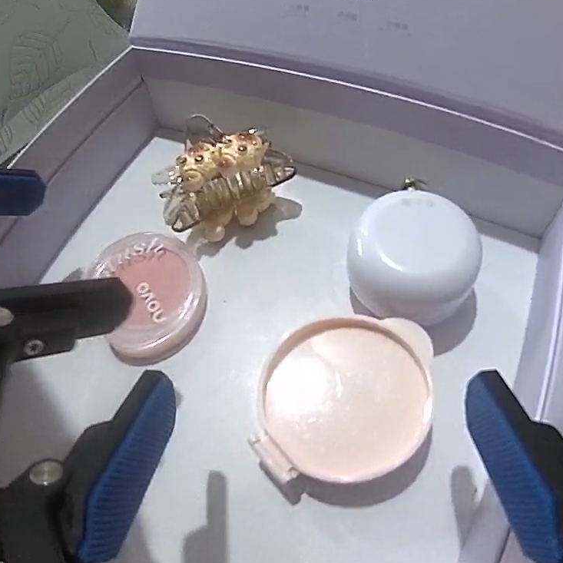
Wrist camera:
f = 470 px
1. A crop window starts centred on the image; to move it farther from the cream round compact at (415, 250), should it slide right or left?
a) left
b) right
a) left
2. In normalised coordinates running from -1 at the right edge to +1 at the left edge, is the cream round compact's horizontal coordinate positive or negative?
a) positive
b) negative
b) negative
